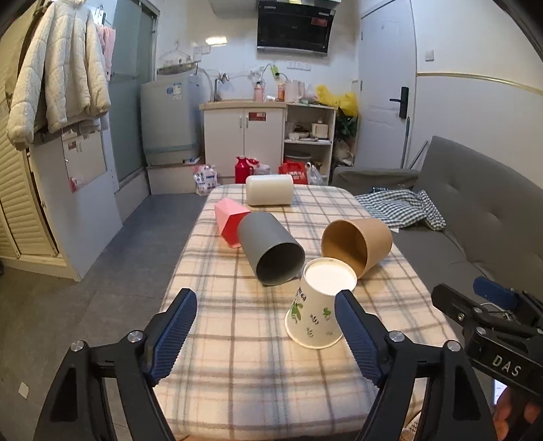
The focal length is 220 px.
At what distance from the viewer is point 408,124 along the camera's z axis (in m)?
1.127

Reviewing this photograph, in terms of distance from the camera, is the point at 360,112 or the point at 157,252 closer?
the point at 157,252

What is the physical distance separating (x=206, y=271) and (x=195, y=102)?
1.915 meters

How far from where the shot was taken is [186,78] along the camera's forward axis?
1438 millimetres

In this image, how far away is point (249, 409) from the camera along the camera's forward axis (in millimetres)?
143

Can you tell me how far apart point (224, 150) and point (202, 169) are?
0.259 meters

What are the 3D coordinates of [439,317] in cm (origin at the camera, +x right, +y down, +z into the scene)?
(24.7, 13.4, 22.7)

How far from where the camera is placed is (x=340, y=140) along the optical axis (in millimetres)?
2133

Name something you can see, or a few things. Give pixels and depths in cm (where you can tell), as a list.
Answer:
- plaid table (238, 365): 18.5 cm
- cream cup (270, 190): 47.8 cm
- brown paper cup (359, 240)
- pink box (229, 218): 33.6 cm
- grey cup (270, 249)

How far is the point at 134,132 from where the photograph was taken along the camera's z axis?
60.40 inches

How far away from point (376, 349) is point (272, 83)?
7.841 feet

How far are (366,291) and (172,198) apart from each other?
6.122 ft

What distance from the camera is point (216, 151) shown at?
6.155 ft

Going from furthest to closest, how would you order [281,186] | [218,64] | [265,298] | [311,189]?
[218,64]
[311,189]
[281,186]
[265,298]

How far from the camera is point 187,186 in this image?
1.895 m

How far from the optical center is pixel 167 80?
1.414 meters

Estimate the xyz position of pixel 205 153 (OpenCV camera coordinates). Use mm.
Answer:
(-594, -613, 1879)

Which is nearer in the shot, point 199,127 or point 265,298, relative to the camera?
point 265,298
